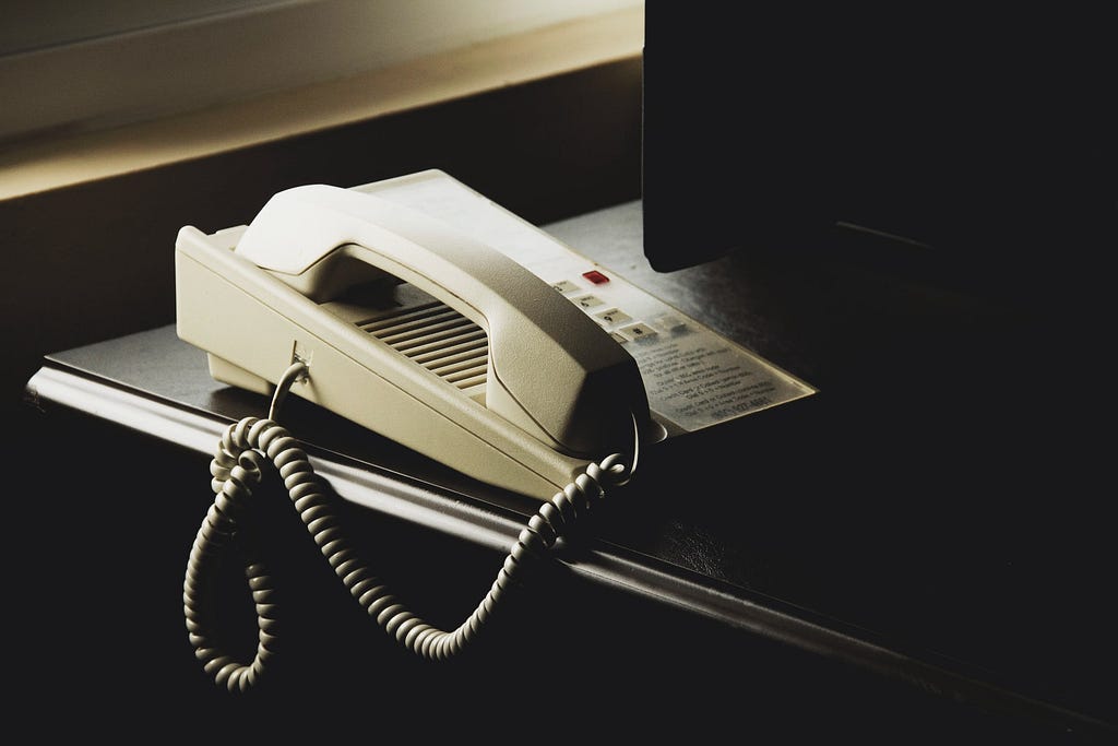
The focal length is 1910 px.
The camera is separated from the coiled telephone cord at (336, 551) by 78.2 cm.
Width-wise, the telephone at (433, 371) comes in at 20.2 cm.
The estimated depth of the telephone at (433, 371) from the camera is 78.5 cm.
